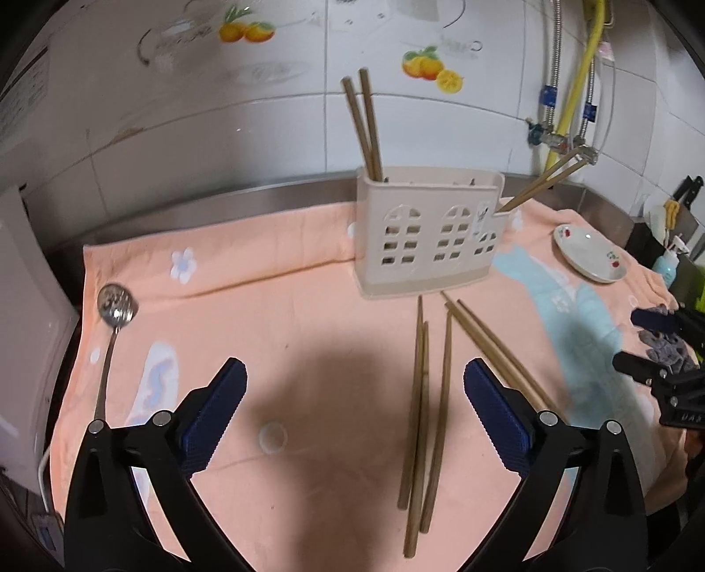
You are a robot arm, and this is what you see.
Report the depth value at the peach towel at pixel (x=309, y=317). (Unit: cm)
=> 29.7
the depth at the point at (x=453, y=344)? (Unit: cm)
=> 27.1
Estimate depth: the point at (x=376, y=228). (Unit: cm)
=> 26.2
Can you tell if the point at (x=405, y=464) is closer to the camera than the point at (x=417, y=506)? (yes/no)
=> No
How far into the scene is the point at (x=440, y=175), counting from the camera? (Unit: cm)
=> 29.9
